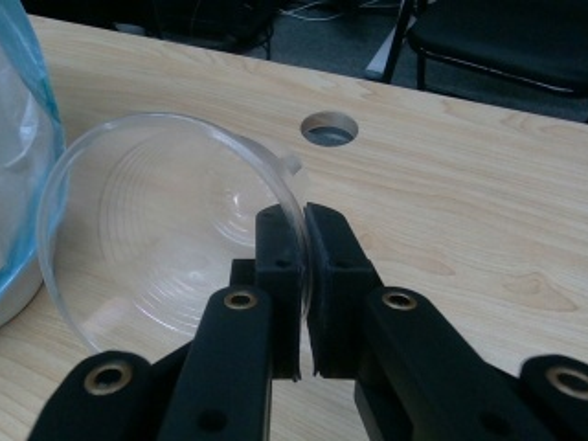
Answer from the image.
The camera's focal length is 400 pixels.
Q: Depth estimate for the point at (535, 322), please. I need it in mm. Number only.
A: 239
Q: camera to the point at (335, 33) longer than camera to the point at (15, 201)? (Y/N)
A: Y
Q: Find the distance between the point at (418, 96) and the camera. I need it in mm. Number only.
A: 382
Q: What's the depth of the point at (539, 46) in this frame? I need it in mm. Number only.
A: 773
Q: Can you tell how far the point at (327, 116) is from the camera? I need it in mm. Number only.
A: 371
Q: From where this photo was taken, how far away is the point at (146, 291)? I need it in mm. Number only.
A: 159
Q: Can you measure the point at (15, 201) to the point at (327, 116)? I need it in mm. Number only.
A: 263
